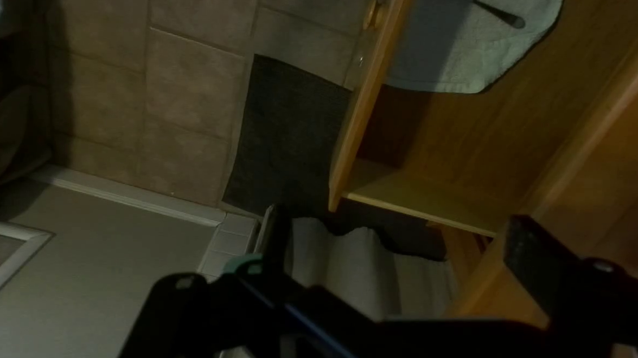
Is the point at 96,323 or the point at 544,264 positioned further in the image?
the point at 96,323

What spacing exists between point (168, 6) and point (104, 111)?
496mm

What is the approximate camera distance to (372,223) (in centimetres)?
158.4

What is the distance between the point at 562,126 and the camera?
63.4cm

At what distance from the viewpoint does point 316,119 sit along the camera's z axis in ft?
4.614

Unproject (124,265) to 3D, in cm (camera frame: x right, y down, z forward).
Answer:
(-67.0, 30.0, 138.8)

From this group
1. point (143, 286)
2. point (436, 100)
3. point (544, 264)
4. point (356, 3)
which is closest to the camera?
point (544, 264)

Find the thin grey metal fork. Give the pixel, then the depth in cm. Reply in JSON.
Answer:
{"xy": [493, 10], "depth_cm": 54.9}

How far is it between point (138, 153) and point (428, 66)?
1.311 meters

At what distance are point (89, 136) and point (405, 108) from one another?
1.377 m

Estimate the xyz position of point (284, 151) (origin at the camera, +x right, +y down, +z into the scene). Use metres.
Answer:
(-0.131, -0.104, 1.502)

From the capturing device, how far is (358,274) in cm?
139.2

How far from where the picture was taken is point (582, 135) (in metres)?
0.400

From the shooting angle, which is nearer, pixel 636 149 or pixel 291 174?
pixel 636 149

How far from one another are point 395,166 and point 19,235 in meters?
1.372

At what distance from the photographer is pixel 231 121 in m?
1.460

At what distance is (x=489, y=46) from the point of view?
1.881 feet

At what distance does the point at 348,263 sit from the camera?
1.459m
